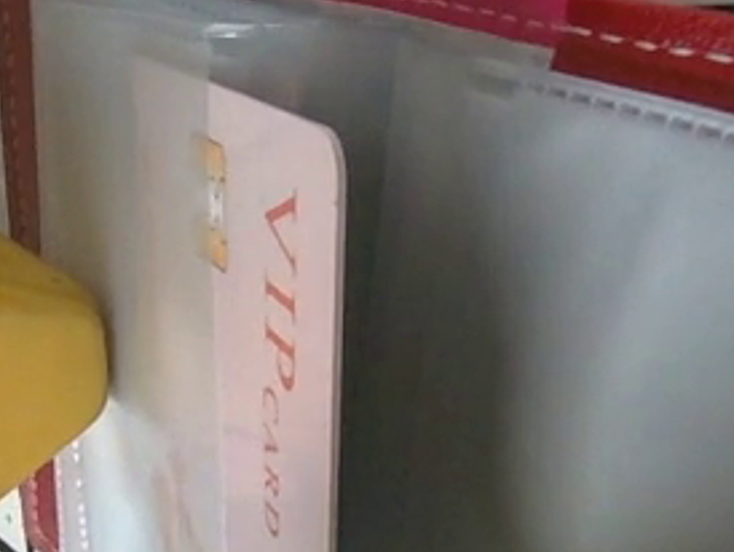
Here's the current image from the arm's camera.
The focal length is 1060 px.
the point at (408, 215)–the credit card at (247, 430) distance: 1.0 inches
distance camera to the credit card at (247, 430): 3.7 inches
the point at (494, 191) range from camera: 3.6 inches
